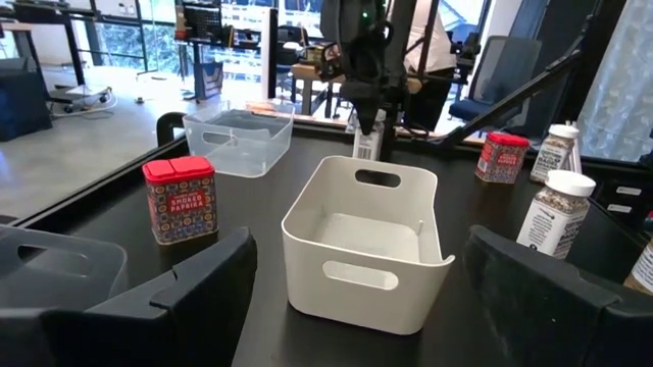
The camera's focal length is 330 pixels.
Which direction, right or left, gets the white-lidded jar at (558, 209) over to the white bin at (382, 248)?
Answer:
Left
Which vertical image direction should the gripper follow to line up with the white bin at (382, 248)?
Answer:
Down
